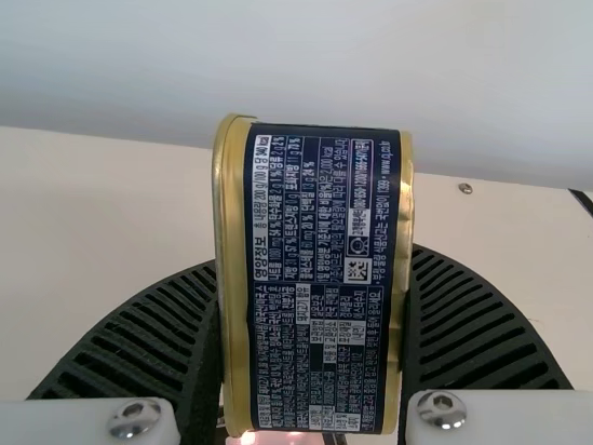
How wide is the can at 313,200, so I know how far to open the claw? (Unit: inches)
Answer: 1.8 inches
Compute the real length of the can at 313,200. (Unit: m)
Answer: 0.080 meters
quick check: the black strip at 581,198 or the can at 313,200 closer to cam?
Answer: the can
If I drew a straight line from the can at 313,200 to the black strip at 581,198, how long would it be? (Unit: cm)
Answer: 47.5 centimeters
